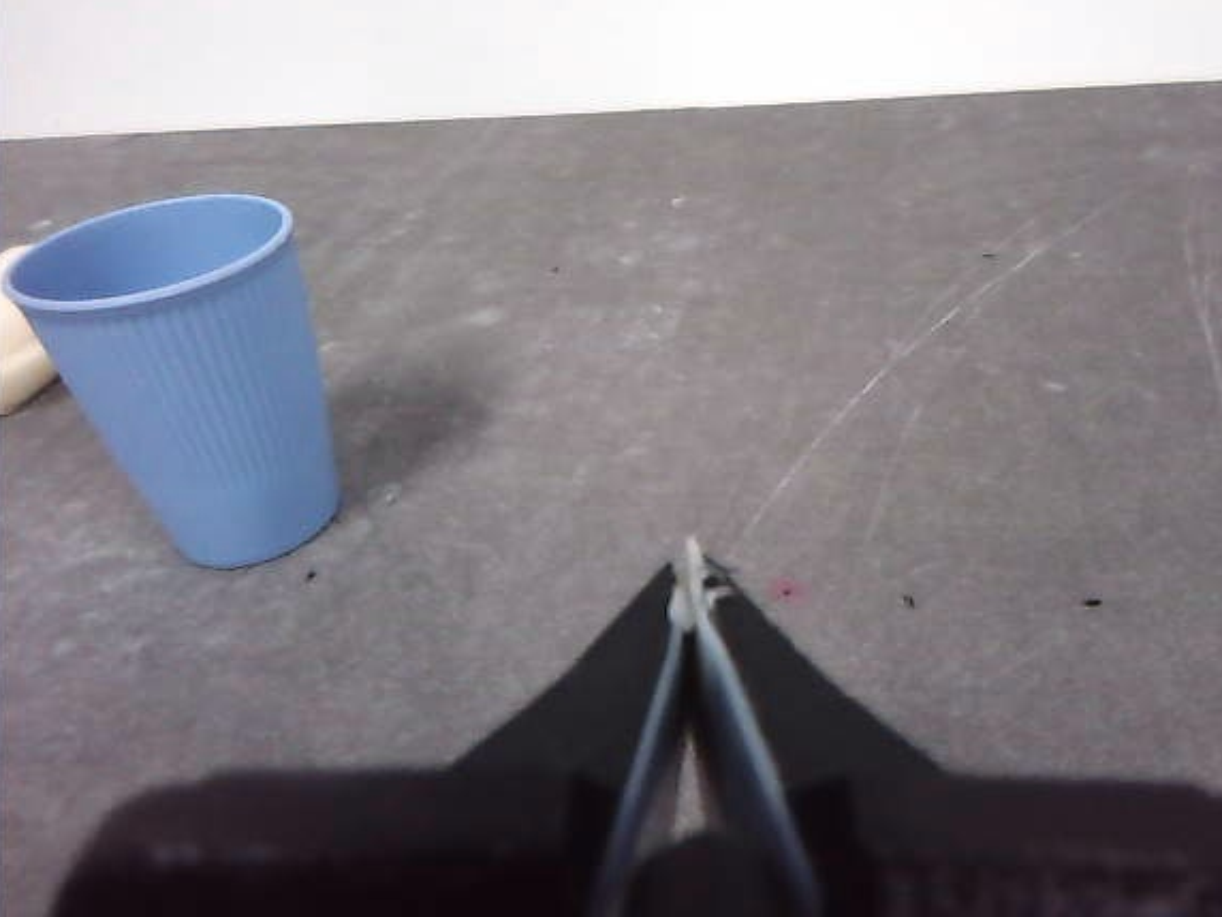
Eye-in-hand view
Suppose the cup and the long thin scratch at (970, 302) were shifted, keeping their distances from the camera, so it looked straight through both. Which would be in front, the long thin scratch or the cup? The cup
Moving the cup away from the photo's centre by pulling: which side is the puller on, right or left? Left
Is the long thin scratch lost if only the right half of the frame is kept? No
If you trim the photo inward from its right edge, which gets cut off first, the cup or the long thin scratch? The long thin scratch
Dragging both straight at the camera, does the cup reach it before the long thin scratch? Yes
